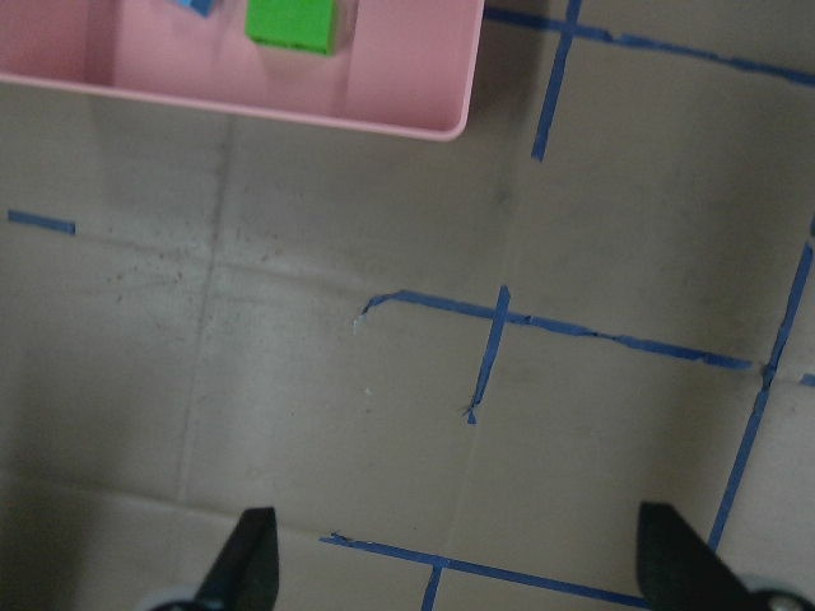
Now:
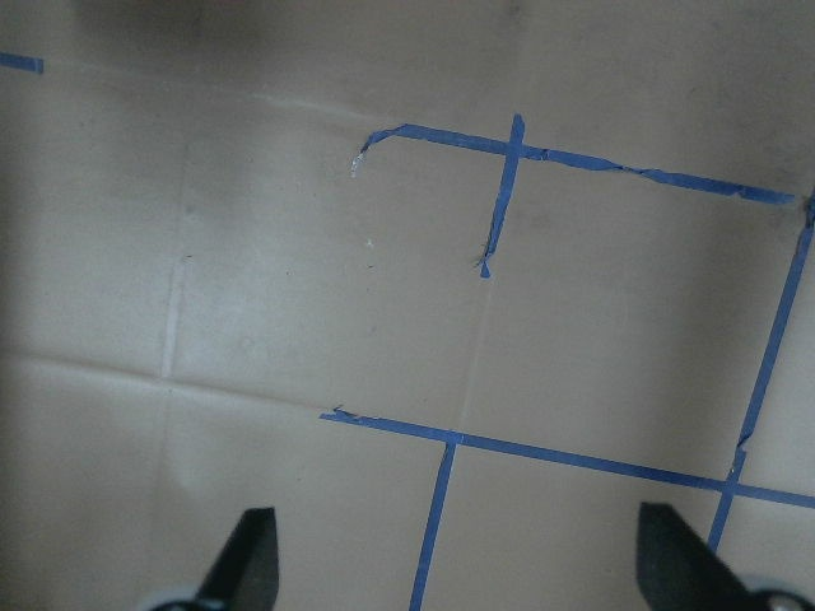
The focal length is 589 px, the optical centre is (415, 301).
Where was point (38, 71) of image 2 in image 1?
[72, 234]
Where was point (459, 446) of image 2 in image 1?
[445, 569]
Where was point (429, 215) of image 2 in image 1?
[422, 369]
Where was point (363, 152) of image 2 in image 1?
[364, 313]
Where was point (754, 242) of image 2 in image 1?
[715, 401]
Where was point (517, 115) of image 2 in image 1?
[504, 286]
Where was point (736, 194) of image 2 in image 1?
[700, 359]
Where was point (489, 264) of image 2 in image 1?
[476, 412]
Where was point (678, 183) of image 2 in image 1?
[647, 349]
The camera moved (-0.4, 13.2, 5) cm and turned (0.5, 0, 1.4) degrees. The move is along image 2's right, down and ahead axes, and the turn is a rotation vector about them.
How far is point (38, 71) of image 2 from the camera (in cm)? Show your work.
Same point in image 1: (72, 234)
Lens distortion: small
With the camera's turn undone = (72, 234) rotated by (-0.5, 0, -1.4) degrees = (71, 248)
Disparity in y = 248 - 71 = 177 px
Pixels from centre = 248 - 301 = -53 px
Depth = (focal length · move down - pixels from centre · move ahead) / disparity = (589 · 13.2 - (-53) · 5) / 177 = (7774.8 - (-265)) / 177 = 8039.8 / 177 = 45.4 cm
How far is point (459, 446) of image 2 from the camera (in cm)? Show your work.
Same point in image 1: (445, 569)
Lens distortion: small
With the camera's turn undone = (445, 569) rotated by (-0.5, 0, -1.4) degrees = (452, 574)
Disparity in y = 574 - 446 = 128 px
Pixels from centre = 574 - 301 = 273 px
Depth = (focal length · move down - pixels from centre · move ahead) / disparity = (589 · 13.2 - 273 · 5) / 128 = (7774.8 - 1365) / 128 = 6409.8 / 128 = 50.1 cm
